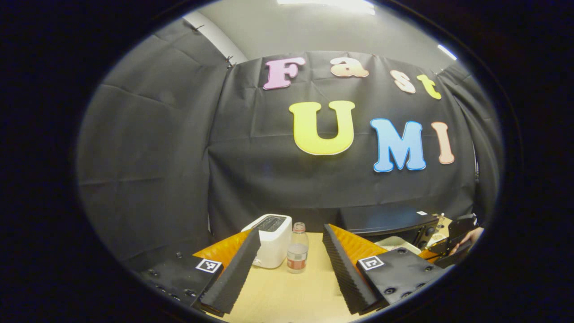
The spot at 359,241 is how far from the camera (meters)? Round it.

approx. 0.09 m

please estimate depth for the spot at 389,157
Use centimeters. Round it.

approx. 61 cm

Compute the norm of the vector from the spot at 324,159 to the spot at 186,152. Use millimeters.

approx. 729 mm

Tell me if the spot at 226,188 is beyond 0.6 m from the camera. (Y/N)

Y

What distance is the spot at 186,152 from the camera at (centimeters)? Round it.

approx. 63 cm

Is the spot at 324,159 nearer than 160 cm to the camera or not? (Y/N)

Y

